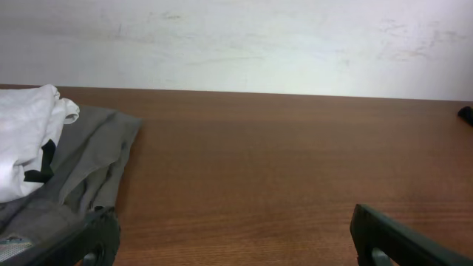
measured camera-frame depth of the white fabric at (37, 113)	29.8 centimetres
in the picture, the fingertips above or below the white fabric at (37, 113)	Below
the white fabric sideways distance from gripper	Left: 25.0 centimetres
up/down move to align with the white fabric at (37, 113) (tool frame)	Down: 3.6 centimetres
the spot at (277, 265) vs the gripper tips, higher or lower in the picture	Lower
